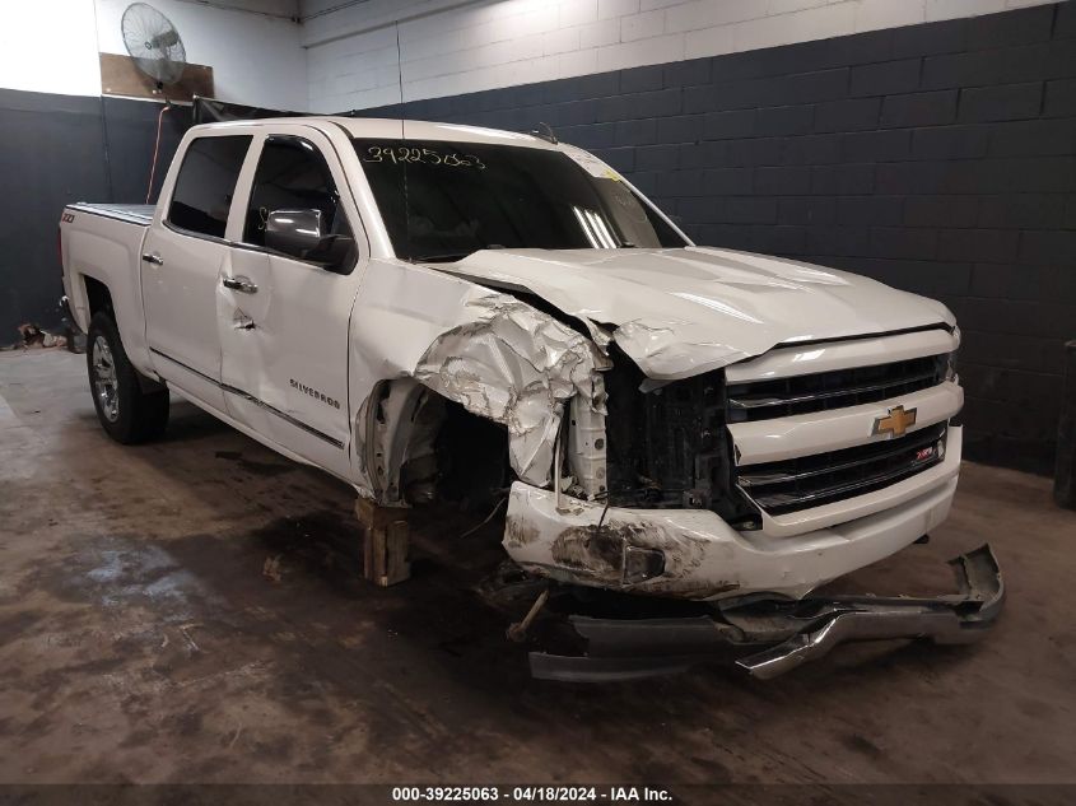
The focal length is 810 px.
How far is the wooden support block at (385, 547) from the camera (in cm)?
344.7
